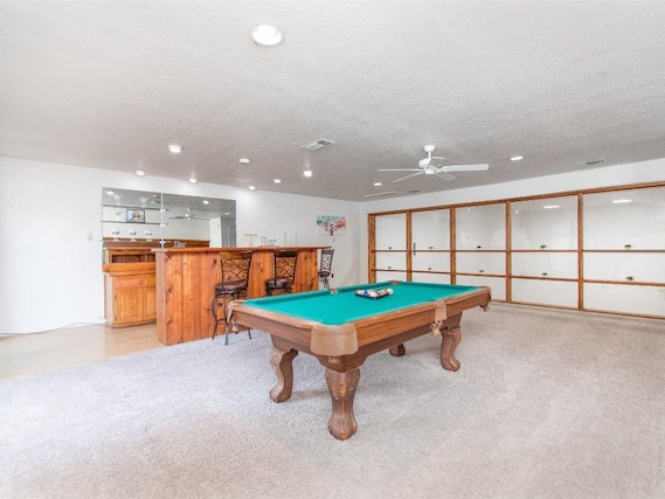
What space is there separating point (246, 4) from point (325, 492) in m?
2.50

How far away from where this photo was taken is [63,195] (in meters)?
4.81

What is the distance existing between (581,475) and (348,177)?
16.0ft

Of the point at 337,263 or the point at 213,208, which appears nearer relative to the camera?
the point at 213,208

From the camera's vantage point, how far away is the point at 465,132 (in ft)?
11.6

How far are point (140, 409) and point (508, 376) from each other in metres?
3.07

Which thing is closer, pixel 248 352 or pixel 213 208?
pixel 248 352

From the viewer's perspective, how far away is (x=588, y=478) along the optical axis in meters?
1.63

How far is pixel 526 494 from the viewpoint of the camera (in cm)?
153

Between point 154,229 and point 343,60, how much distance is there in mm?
4871

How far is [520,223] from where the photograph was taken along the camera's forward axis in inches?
248

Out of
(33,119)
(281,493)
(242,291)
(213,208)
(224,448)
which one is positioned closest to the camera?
(281,493)

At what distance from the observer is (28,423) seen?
2.23 metres

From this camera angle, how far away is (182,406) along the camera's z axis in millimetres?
2444

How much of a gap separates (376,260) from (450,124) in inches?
230

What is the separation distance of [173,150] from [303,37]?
2830mm

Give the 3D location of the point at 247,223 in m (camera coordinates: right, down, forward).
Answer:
(-1.82, -0.55, 6.84)

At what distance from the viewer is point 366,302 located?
281 cm

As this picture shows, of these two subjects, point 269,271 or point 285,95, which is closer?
point 285,95

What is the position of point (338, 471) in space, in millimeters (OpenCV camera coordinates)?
(33, 1198, 1722)

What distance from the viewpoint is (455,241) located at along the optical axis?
720 cm

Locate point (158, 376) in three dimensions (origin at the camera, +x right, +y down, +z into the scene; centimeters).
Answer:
(-161, 118, 298)

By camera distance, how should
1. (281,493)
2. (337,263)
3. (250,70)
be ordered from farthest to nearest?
1. (337,263)
2. (250,70)
3. (281,493)
